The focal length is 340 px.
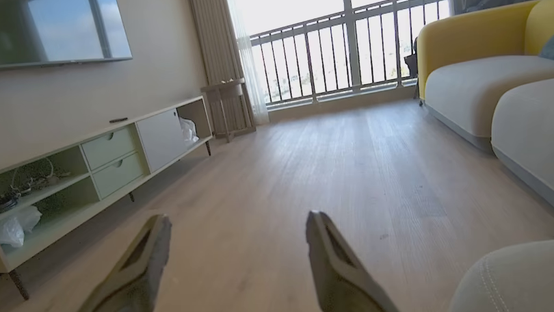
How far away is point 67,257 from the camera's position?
140.6 centimetres

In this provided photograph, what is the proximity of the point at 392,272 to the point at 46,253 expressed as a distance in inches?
59.76

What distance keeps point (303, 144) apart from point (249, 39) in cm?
150.4

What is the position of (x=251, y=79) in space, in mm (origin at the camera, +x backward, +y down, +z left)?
(-3384, -759, 256)

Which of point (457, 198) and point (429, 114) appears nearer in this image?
point (457, 198)

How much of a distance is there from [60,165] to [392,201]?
1.440 meters

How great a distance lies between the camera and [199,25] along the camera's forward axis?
10.818ft

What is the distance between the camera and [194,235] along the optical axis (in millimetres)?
1386

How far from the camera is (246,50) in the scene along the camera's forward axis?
3.356 meters

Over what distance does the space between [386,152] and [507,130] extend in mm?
665

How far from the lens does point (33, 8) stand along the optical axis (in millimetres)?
1491

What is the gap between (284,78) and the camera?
3.546m

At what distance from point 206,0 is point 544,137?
2.949 metres

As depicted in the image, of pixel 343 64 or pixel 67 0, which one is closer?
pixel 67 0

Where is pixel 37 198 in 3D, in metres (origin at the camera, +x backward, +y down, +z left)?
(-1.187, 0.163, 0.914)

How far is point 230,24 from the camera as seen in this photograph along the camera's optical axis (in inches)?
127.01

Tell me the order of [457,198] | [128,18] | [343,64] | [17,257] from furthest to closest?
[343,64]
[128,18]
[457,198]
[17,257]

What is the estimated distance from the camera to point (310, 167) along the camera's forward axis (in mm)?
1927

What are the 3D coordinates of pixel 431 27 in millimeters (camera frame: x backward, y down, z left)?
(-2397, -849, -1021)

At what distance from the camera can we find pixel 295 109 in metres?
3.498

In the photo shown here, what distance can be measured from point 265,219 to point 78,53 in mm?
1356

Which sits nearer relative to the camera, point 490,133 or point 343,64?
point 490,133

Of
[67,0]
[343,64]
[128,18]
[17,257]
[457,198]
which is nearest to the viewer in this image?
[17,257]
